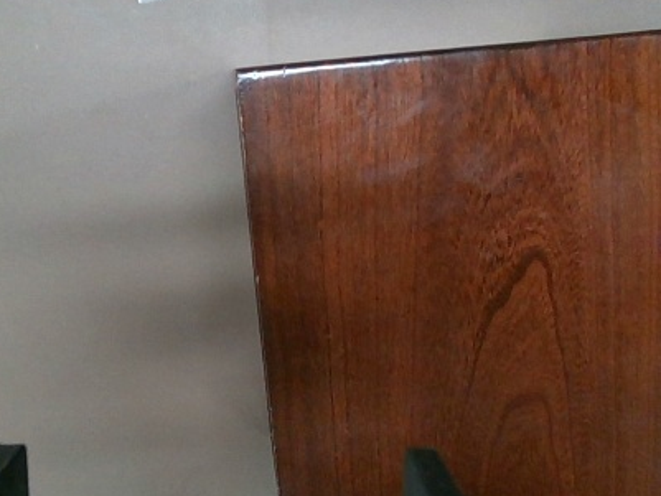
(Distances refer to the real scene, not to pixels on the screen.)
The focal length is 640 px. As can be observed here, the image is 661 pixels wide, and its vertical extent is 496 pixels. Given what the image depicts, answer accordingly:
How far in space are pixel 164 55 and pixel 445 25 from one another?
0.234 metres

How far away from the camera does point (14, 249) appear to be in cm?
52.5

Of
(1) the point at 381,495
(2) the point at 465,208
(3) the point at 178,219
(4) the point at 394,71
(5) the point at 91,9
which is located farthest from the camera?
(3) the point at 178,219

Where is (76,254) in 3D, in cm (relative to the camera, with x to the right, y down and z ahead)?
(-22.1, 0.6, 53.5)

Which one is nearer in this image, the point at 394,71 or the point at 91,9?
the point at 394,71

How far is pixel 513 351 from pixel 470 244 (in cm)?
7.2

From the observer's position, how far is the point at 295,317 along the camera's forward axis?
0.357 metres

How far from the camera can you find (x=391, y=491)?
39.8cm

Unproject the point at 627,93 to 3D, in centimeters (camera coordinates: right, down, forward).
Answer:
(15.7, -8.3, 35.5)

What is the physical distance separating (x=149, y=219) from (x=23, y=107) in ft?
0.454

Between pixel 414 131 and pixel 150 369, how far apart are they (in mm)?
357

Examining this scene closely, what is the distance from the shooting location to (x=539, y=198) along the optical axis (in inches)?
14.29

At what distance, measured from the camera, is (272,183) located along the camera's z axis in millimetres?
335

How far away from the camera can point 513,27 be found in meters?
0.544

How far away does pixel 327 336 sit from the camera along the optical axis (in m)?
0.364

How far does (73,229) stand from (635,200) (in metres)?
0.419

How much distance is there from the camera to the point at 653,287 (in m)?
0.389

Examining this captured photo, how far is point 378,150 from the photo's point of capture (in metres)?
0.340

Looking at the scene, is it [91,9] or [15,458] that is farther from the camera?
[91,9]

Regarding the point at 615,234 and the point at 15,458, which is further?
the point at 615,234

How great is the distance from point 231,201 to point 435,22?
0.227 meters

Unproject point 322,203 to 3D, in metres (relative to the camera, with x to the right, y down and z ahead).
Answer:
(-0.005, -0.024, 0.343)

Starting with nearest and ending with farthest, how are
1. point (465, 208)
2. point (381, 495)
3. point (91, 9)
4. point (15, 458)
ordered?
point (15, 458), point (465, 208), point (381, 495), point (91, 9)
